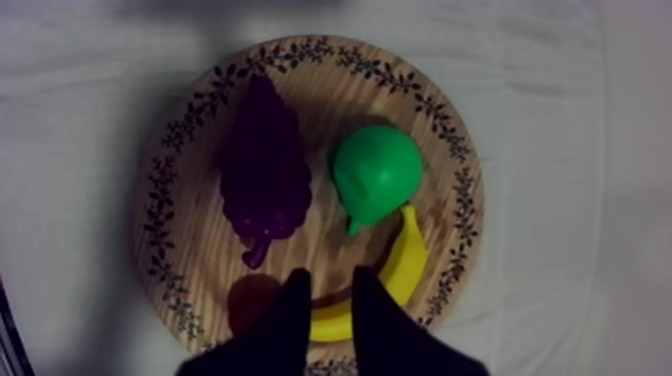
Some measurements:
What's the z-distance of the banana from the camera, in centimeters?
31.4 cm.
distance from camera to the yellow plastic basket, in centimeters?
Yellow plastic basket not visible.
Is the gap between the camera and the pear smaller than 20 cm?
No.
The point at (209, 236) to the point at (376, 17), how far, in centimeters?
22.2 cm.
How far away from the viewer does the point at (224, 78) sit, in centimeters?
26.7 cm.
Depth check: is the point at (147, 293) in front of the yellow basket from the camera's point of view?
Not found.
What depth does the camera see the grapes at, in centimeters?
24.8 cm.
